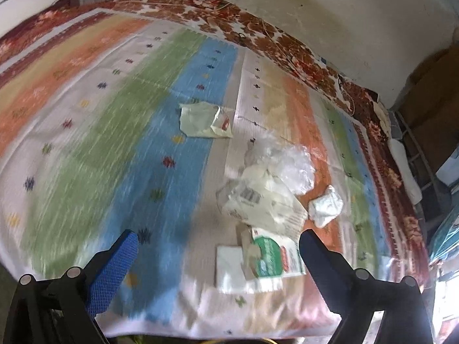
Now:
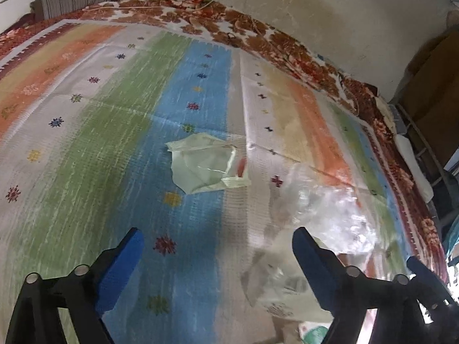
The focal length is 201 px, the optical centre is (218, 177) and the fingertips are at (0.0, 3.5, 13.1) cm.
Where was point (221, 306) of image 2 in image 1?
[199, 205]
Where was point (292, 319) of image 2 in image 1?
[247, 222]
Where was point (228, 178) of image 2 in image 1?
[215, 127]
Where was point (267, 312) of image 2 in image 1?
[229, 215]
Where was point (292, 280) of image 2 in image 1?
[248, 191]
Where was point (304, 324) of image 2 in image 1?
[256, 229]
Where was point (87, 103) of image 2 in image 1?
[125, 76]
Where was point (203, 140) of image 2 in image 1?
[203, 106]
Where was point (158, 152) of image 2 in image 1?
[173, 111]
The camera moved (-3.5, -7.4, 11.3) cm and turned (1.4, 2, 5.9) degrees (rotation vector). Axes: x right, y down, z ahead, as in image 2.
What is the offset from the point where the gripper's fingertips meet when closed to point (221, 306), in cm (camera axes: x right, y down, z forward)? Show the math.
Same point in image 1: (199, 205)
Lens distortion: too large to triangulate
Estimated depth ≈ 16.6 cm
Right of the camera ≈ 0.4 cm
Down from the camera ≈ 12.6 cm
From the fingertips = (right, down, depth) - fingertips = (0.4, 12.6, 16.6) - (0.0, 3.5, 13.1) = (0.4, 9.1, 3.5) cm
Is that point where the fingertips would close? no
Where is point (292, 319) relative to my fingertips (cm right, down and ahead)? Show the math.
Same point in image 1: (247, 222)
Lens distortion: too large to triangulate
Estimated depth ≈ 14.9 cm
Right of the camera ≈ 7.3 cm
Down from the camera ≈ 13.8 cm
From the fingertips = (right, down, depth) - fingertips = (7.3, 13.8, 14.9) - (0.0, 3.5, 13.1) = (7.3, 10.3, 1.8) cm
Is that point where the fingertips would close? no
